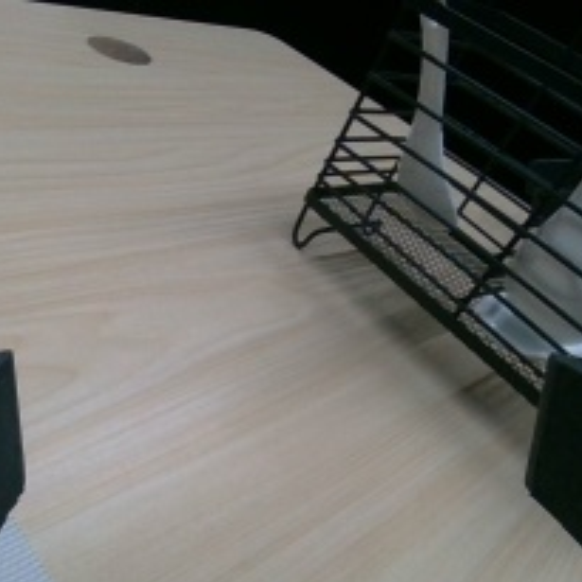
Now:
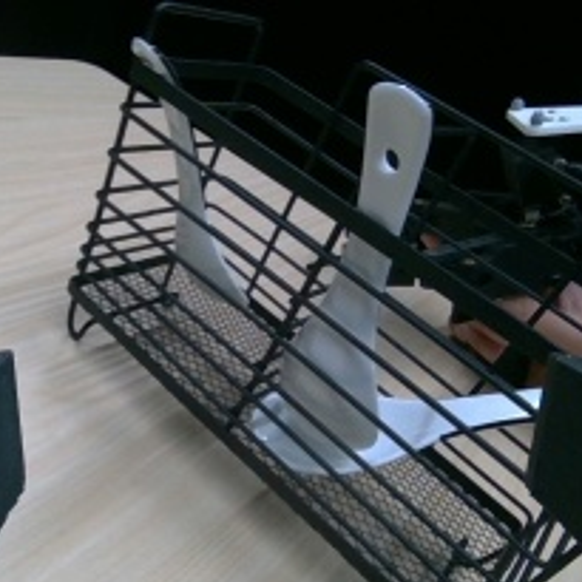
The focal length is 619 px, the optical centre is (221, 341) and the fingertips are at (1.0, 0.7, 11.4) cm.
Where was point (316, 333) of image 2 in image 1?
[562, 225]
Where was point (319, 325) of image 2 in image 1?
[567, 215]
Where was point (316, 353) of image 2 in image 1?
[560, 242]
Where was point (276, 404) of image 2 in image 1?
[508, 293]
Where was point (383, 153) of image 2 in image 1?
out of view
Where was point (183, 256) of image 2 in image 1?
[402, 184]
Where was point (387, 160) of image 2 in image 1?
out of view
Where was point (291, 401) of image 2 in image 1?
[527, 287]
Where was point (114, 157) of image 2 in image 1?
[362, 84]
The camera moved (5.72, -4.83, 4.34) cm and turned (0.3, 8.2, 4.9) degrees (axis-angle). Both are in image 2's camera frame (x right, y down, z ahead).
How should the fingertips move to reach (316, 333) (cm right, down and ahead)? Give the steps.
Same point in image 1: (562, 225)
Lens distortion: small
Without the rotation = (562, 225) rotated by (-0.3, -8.2, -4.9) degrees = (444, 212)
Shift in x = 444 - 316 = 128 px
Pixels from centre = 444 - 221 = 223 px
Depth = (focal length · move right - pixels from centre · move ahead) / shift = (619 · 5.72 - 223 · 4.34) / 128 = (3540.68 - 967.82) / 128 = 2572.86 / 128 = 20.1 cm
Right of the camera = (x - centre x) · depth / focal length = (316 - 221) · 20.1 / 619 = 3.1 cm
Down from the camera = (y - centre y) · depth / focal length = (333 - 341) · 20.1 / 619 = -0.3 cm
From the fingertips = (right, down, depth) - fingertips = (3.1, -0.3, 20.1) - (1.0, 0.7, 11.4) = (2.1, -1.0, 8.7) cm
Is that point where the fingertips would close? no
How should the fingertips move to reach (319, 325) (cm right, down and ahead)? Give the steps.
Same point in image 1: (567, 215)
Lens distortion: small
Without the rotation = (567, 215) rotated by (-0.3, -8.2, -4.9) degrees = (448, 203)
Shift in x = 448 - 319 = 129 px
Pixels from centre = 448 - 221 = 227 px
Depth = (focal length · move right - pixels from centre · move ahead) / shift = (619 · 5.72 - 227 · 4.34) / 129 = (3540.68 - 985.18) / 129 = 2555.5 / 129 = 19.8 cm
Right of the camera = (x - centre x) · depth / focal length = (319 - 221) · 19.8 / 619 = 3.1 cm
Down from the camera = (y - centre y) · depth / focal length = (325 - 341) · 19.8 / 619 = -0.5 cm
From the fingertips = (right, down, depth) - fingertips = (3.1, -0.5, 19.8) - (1.0, 0.7, 11.4) = (2.1, -1.2, 8.4) cm
Is that point where the fingertips would close? no
